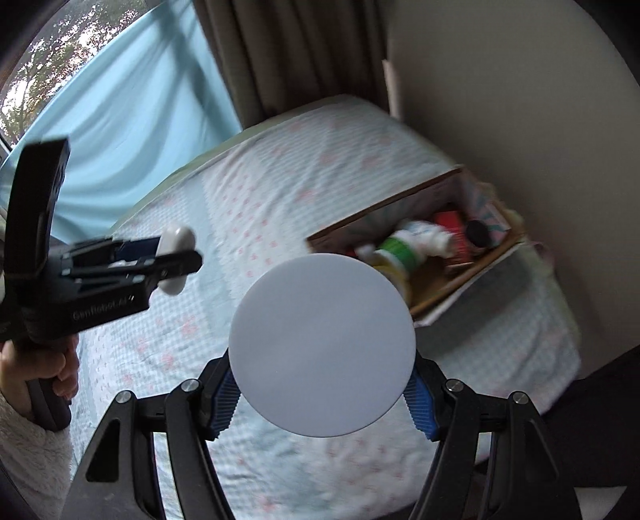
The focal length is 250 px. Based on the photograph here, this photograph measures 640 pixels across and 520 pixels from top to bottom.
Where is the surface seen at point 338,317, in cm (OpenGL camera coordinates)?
(0.6, -1.5, -8.3)

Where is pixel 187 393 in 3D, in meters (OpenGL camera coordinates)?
(-0.047, -0.042, -0.069)

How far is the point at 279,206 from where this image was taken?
1.710 ft

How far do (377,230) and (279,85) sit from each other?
650 millimetres

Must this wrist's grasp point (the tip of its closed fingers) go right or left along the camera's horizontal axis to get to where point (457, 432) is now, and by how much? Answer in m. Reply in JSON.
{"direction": "right", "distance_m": 0.040}

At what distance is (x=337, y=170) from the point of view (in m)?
0.529

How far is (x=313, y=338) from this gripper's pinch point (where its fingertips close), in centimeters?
5.0

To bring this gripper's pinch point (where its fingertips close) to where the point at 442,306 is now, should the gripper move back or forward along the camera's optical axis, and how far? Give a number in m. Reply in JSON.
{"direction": "forward", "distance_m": 0.155}

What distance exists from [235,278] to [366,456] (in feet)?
1.338

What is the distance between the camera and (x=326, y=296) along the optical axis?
0.086m

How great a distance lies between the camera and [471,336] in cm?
33.2

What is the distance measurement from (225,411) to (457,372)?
36.0 cm

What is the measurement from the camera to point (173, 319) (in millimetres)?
468

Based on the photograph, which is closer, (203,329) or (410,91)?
(203,329)

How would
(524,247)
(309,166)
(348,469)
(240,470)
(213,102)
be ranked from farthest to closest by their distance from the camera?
(213,102) > (309,166) > (524,247) > (240,470) > (348,469)

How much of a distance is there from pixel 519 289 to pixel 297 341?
44.8cm

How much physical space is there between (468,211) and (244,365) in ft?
1.541

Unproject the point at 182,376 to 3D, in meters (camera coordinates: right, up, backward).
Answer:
(-0.281, -0.210, -0.411)

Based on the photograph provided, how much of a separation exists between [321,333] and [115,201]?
4.067ft

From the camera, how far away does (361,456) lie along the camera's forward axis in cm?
29.8

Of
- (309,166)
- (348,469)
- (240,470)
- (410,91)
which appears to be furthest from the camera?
(410,91)

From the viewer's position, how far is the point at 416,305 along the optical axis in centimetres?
38.0

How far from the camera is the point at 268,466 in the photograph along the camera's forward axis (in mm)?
313

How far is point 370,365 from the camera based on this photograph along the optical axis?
7.8 centimetres

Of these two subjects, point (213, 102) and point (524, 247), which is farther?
point (213, 102)

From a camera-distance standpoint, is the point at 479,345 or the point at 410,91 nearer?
the point at 479,345

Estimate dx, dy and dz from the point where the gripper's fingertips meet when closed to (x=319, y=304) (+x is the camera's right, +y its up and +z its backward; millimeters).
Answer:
(-1, 26, 45)
